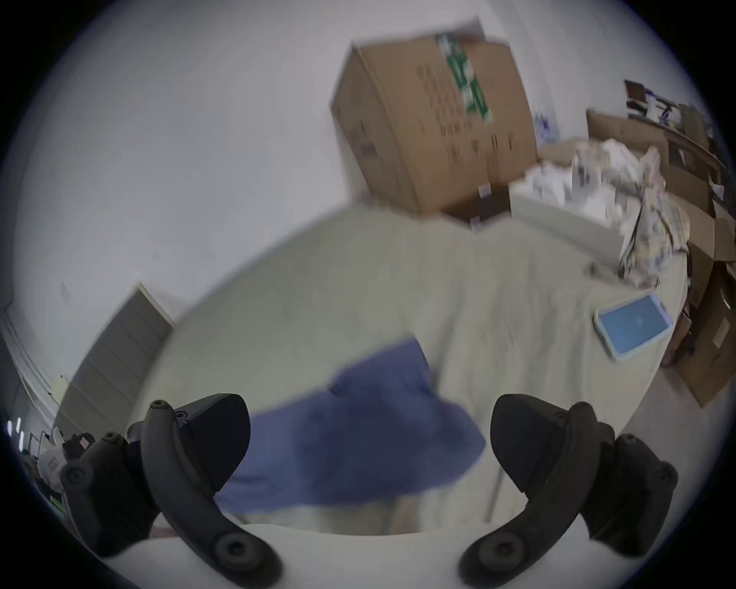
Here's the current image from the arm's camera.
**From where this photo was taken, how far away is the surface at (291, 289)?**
55.9 centimeters

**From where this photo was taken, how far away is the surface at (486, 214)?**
45.1 centimeters

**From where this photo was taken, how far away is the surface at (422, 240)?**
47.5 centimeters

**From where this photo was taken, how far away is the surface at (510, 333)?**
23.6 centimeters

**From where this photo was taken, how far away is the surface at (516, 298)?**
26.5 centimeters

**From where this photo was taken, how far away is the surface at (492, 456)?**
14.9 centimeters

